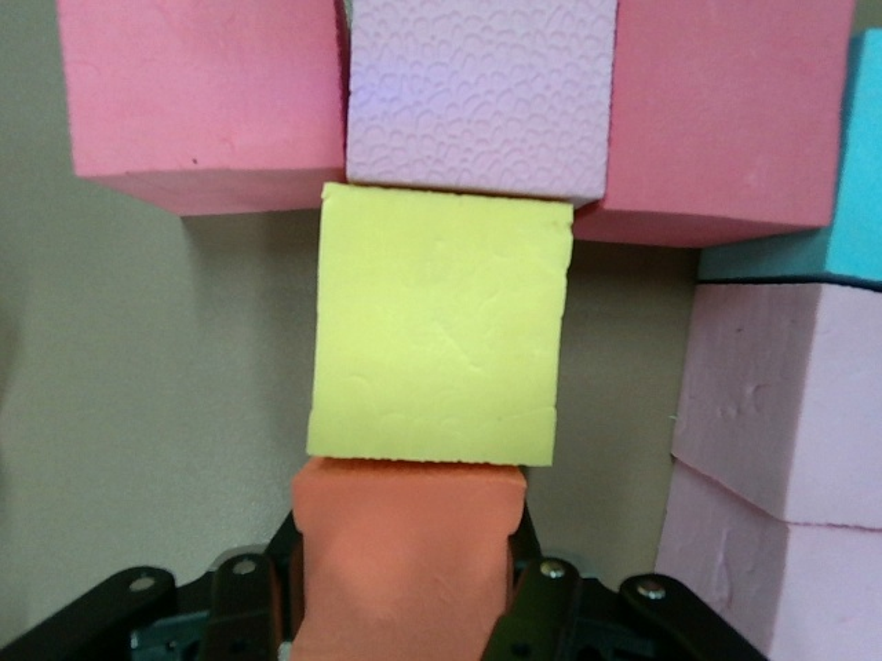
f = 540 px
[request] Camera's view: is rightward or leftward the way to push the red block @ <726, 88> so it ends up touching the yellow block @ <443, 285>?
[reply] Leftward.
[request] If this image were projected onto a thin translucent screen, which side of the light blue block @ <844, 251> would the orange block @ <405, 540> seem to be on, right or left, to someone standing behind the screen?
[reply] Right.
[request] Which of the light blue block @ <844, 251> or the orange block @ <405, 540> could be slid left, as the camera sees it, without getting any closer to the other?
[reply] The orange block.
[request] From the camera's view, which of right or left makes the statement 'the yellow block @ <443, 285> lies to the ___ of the red block @ <726, 88>' untrue?
[reply] Right.
